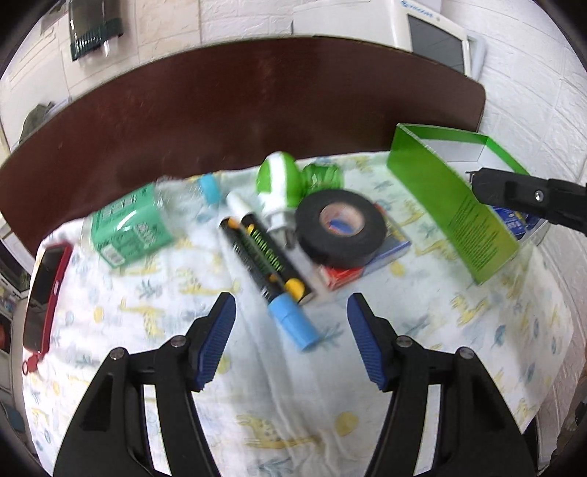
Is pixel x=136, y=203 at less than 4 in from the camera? No.
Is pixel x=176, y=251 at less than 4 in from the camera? No.
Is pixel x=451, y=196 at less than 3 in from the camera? No.
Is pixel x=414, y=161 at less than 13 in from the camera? Yes.
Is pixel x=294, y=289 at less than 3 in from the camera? No.
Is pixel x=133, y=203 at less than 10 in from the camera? Yes.
